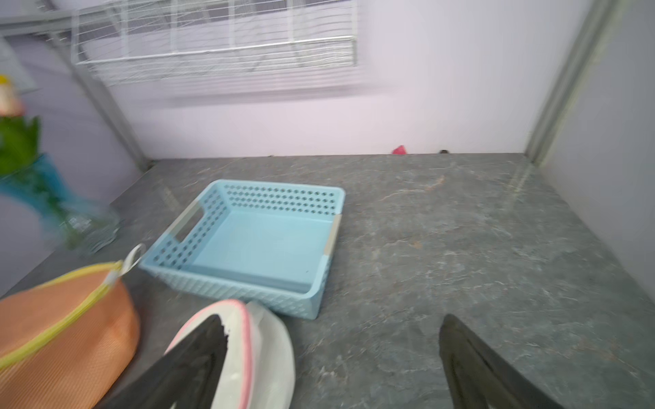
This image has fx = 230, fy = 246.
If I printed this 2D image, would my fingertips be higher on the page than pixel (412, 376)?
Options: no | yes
yes

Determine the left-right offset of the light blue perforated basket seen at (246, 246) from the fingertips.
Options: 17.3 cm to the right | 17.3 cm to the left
17.3 cm to the left

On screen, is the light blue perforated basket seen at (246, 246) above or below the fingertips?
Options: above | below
above

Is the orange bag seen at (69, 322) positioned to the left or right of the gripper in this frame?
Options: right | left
left

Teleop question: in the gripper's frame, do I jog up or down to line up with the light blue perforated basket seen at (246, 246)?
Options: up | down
down

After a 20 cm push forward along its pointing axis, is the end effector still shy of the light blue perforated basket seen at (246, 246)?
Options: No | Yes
Yes

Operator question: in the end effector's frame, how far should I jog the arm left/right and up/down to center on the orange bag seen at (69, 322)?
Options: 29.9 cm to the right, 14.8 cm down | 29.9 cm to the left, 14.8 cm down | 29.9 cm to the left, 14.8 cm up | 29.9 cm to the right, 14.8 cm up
29.9 cm to the left, 14.8 cm down

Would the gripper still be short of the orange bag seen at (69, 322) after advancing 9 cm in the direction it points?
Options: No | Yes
Yes

